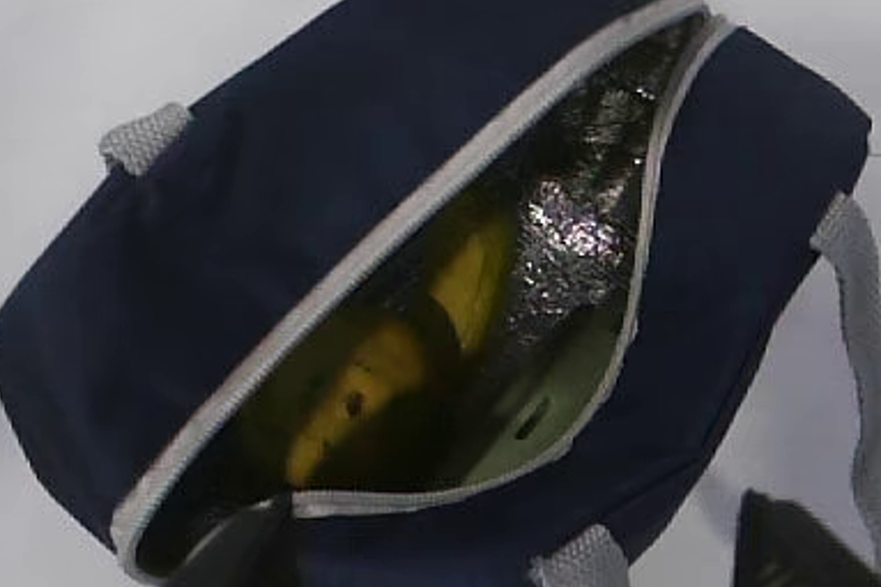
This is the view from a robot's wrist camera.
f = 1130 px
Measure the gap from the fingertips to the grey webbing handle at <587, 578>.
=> 13.2 cm
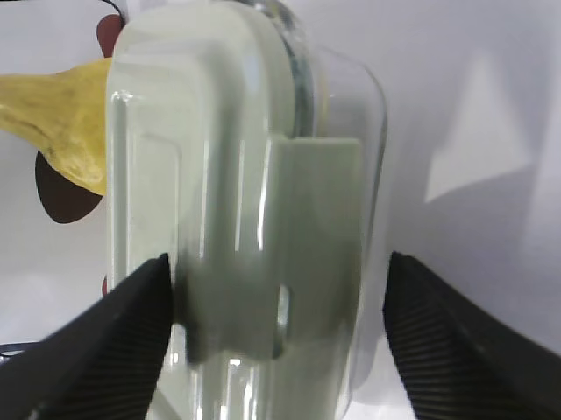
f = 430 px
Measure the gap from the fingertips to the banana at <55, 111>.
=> 16.5 cm
